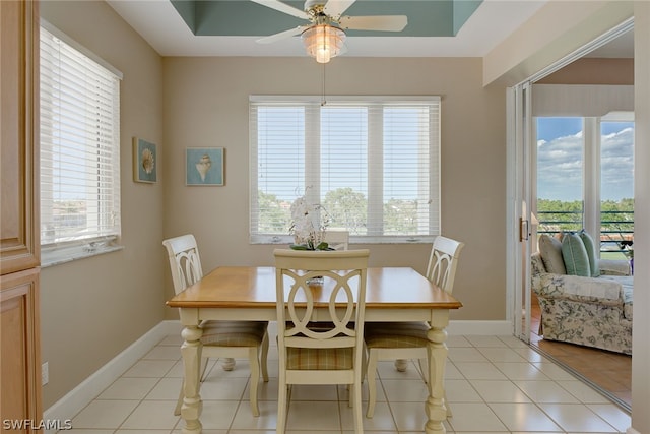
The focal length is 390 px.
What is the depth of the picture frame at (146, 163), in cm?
317.5
